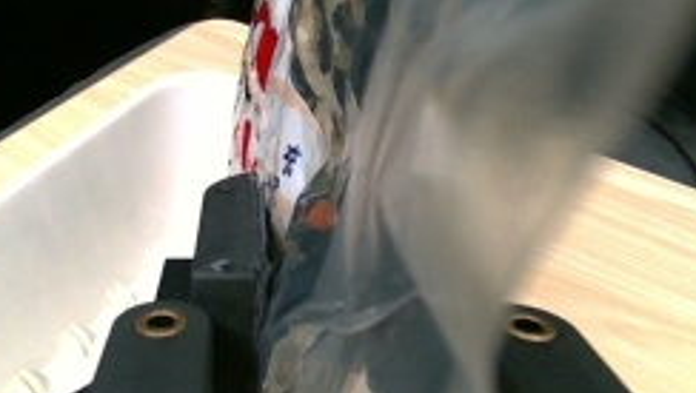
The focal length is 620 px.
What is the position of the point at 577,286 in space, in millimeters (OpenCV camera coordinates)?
(99, 39, 295)

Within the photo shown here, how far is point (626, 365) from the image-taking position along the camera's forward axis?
10.56 inches

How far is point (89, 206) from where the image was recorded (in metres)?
0.23

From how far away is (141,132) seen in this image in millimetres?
249

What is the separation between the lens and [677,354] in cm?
27.4

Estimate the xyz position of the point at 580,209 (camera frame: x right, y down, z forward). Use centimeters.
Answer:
(11.2, 0.6, 32.8)

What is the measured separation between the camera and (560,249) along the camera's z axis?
310 mm

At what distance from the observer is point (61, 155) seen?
21.5 cm

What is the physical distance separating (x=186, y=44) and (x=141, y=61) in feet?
0.12

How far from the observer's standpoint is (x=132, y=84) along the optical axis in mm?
400

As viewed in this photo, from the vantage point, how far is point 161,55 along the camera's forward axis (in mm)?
426

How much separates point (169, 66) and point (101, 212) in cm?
20.5

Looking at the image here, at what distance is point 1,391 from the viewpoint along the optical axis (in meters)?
0.21

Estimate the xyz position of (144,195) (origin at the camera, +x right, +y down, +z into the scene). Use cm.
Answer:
(-8.9, -0.1, 25.9)

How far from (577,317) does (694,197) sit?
0.11m
